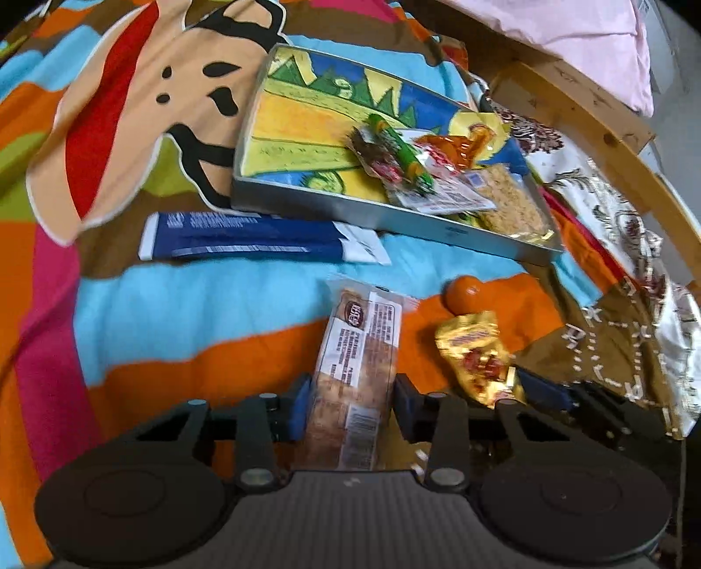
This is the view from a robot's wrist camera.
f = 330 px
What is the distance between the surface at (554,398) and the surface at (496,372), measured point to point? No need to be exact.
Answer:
5 cm
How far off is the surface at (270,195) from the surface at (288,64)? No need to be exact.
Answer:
24 cm
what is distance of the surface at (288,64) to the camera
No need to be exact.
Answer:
31 cm
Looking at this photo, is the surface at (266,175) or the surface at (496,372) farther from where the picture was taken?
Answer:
the surface at (266,175)
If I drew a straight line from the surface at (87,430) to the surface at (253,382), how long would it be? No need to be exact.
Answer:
9 cm
